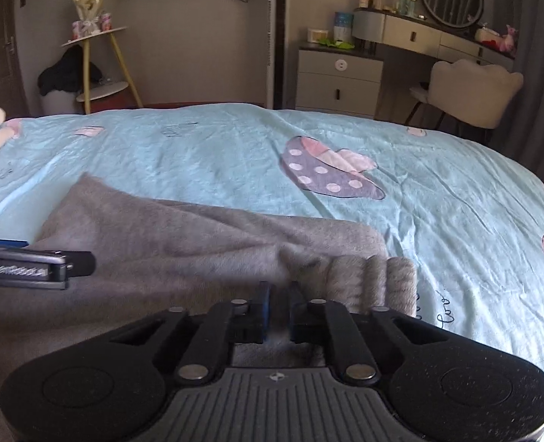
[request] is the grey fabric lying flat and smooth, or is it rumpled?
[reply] rumpled, with raised folds
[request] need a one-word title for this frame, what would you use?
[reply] Laundry
[request] Compute the depth of the yellow-legged stand located at (86, 78) in camera coordinates.
[reply] 132.0 cm
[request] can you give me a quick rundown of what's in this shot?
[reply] A piece of grey-brown fabric lies in folds on a light blue patterned bed, with black gripper jaws in the foreground. Behind the bed there's a desk with drawers, a pale chair and a small yellow-legged stand.
[request] Say which is nearer to the lens: the white chair located at (471, 90) or pixel (471, 243).
[reply] pixel (471, 243)
[request] Tell me how far into the scene the bed sheet located at (444, 200) sits, measured from the camera.
[reply] 29.3 cm
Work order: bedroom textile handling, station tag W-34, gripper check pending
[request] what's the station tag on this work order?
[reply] W-34
[request] Distance of the point located at (197, 238) from the lens?
[reply] 16.6 cm
